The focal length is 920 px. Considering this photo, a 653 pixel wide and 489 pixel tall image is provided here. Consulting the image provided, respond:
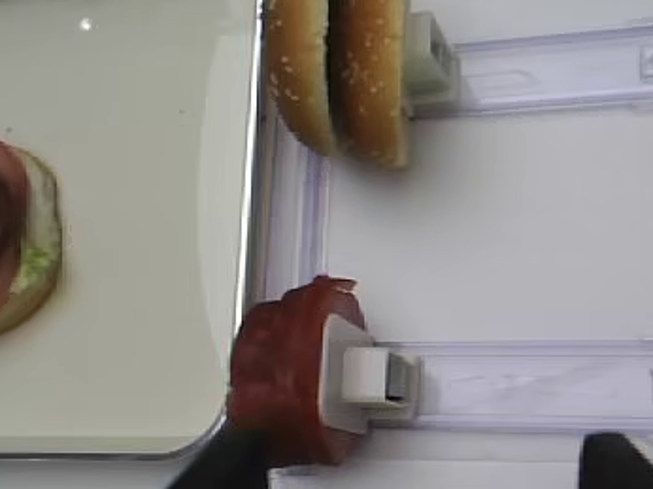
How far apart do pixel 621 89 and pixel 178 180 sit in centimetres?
19.7

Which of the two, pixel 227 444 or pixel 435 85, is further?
pixel 435 85

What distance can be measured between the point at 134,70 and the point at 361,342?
186 mm

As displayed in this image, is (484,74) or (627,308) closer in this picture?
(627,308)

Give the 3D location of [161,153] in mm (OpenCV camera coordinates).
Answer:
(-74, -41, 429)

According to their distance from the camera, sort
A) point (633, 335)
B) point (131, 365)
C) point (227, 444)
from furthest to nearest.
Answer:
point (131, 365) → point (633, 335) → point (227, 444)

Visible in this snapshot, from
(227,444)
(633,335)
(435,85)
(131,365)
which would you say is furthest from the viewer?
(131,365)

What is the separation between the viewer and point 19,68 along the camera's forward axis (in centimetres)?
46.9

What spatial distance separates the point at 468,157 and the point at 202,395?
5.84 inches

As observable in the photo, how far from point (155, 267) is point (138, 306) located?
0.02 meters

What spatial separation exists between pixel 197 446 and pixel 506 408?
122 mm

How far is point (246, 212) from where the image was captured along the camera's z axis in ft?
1.26

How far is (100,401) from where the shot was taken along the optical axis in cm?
40.5

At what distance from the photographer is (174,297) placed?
407mm

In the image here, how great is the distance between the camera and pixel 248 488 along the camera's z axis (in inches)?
4.20

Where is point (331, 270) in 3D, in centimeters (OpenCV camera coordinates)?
(0.2, 1.1, 38.7)

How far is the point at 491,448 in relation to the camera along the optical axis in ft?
1.13

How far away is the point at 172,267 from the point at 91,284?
39mm

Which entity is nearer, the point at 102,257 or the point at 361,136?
the point at 361,136

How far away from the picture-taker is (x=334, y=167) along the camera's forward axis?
400 mm

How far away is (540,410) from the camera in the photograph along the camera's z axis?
34.2cm

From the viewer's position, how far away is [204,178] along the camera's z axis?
41.8 centimetres

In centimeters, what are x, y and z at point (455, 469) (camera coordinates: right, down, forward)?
(4.9, 8.6, 34.8)
